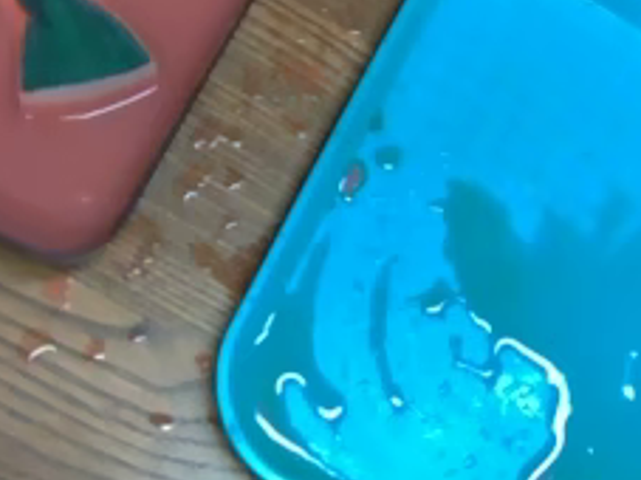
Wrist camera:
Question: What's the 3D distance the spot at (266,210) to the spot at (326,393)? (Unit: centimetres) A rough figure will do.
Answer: Around 8 cm.

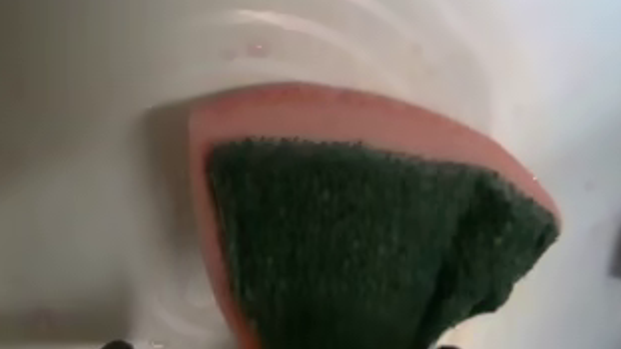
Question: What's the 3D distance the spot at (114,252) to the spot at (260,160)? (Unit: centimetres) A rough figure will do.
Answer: Around 4 cm.

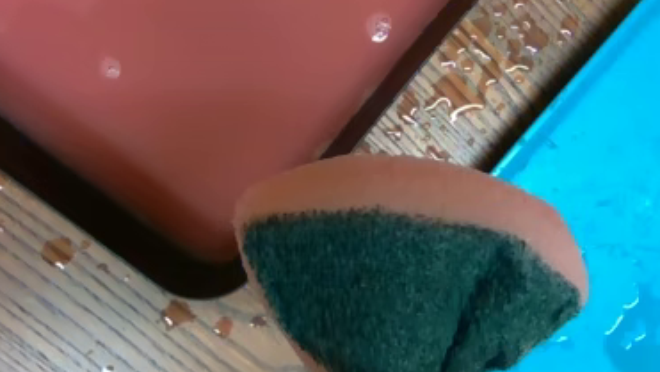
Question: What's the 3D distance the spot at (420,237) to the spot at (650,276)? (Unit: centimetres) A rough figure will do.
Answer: Around 25 cm.

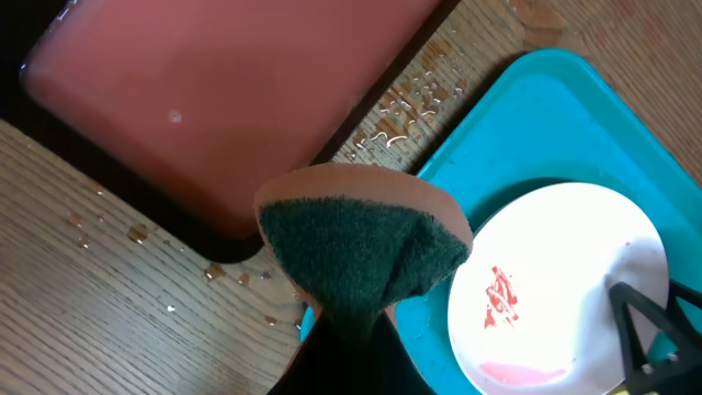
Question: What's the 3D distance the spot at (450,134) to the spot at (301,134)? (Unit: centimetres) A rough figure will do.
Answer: Around 11 cm.

